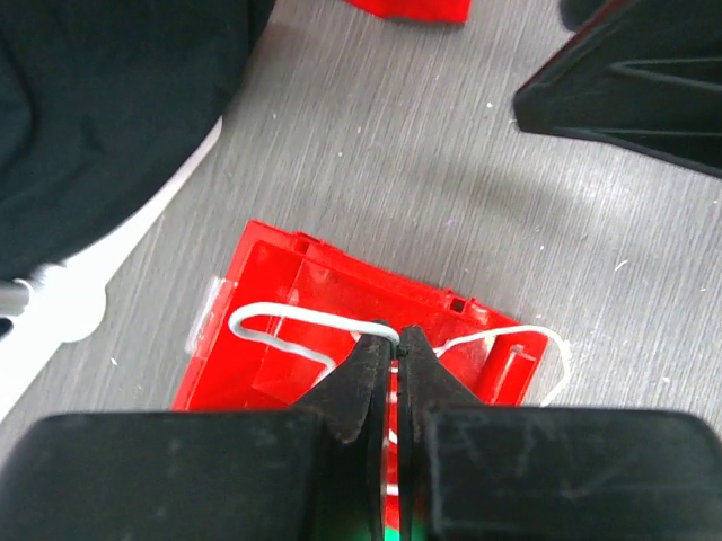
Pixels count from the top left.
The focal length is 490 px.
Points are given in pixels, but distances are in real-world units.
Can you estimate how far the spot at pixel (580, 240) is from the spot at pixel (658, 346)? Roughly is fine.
8 centimetres.
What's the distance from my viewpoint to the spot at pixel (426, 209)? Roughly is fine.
33 centimetres.
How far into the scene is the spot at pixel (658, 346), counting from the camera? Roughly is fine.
29 centimetres.
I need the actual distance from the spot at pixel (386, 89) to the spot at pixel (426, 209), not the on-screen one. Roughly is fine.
9 centimetres.
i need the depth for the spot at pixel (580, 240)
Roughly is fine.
31 centimetres.
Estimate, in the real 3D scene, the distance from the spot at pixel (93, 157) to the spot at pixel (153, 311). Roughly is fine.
12 centimetres.
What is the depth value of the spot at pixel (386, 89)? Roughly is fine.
34 centimetres.
